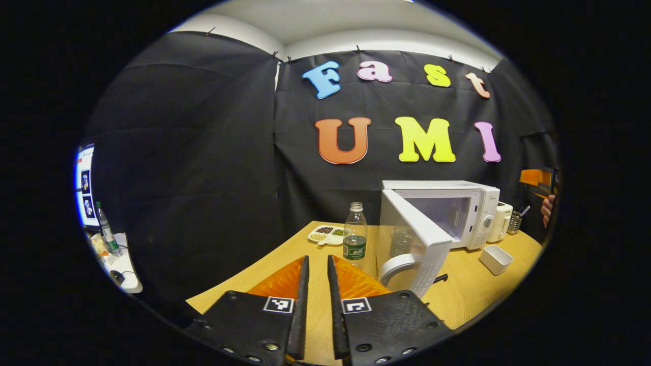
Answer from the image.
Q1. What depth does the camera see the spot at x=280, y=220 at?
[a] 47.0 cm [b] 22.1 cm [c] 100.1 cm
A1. c

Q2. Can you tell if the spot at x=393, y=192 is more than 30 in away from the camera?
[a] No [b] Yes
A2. a

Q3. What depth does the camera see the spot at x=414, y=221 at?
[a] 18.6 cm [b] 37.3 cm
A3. a

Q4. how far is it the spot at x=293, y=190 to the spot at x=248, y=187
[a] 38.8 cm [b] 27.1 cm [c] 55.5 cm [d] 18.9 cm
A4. b

